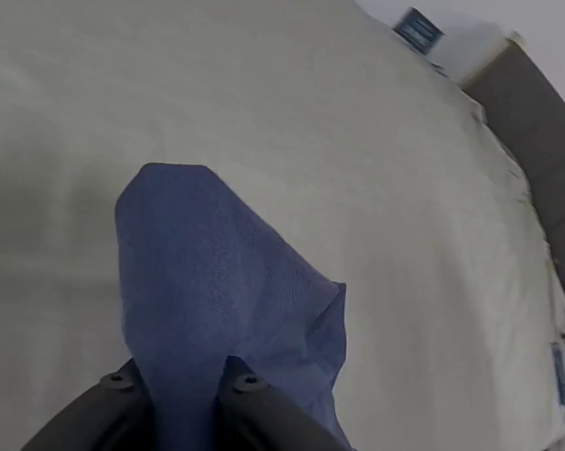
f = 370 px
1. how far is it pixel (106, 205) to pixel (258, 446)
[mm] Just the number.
197
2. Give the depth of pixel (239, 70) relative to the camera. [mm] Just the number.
389
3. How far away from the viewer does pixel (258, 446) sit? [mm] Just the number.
73
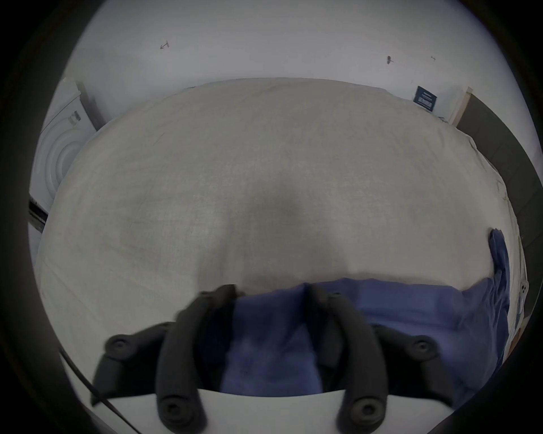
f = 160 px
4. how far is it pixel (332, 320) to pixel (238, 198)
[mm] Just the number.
123
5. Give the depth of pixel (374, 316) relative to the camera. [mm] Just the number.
94
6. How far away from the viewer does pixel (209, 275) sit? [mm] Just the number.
113
